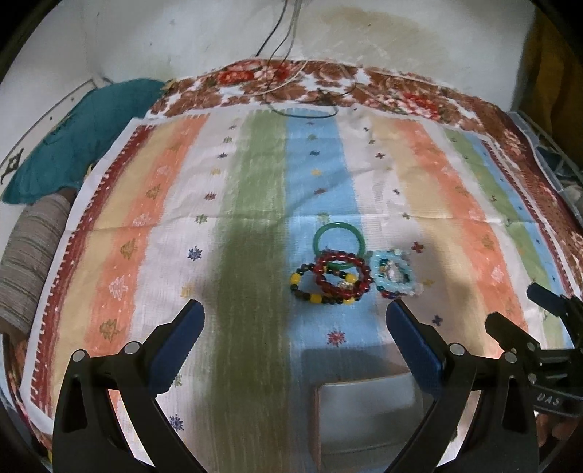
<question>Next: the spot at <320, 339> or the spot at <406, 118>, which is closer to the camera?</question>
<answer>I'd say the spot at <320, 339>.</answer>
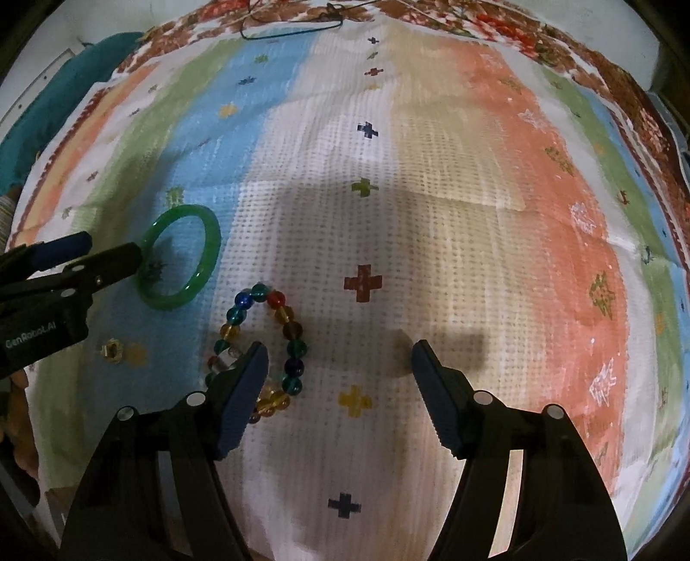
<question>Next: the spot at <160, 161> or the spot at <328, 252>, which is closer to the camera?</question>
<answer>I'd say the spot at <328, 252>.</answer>
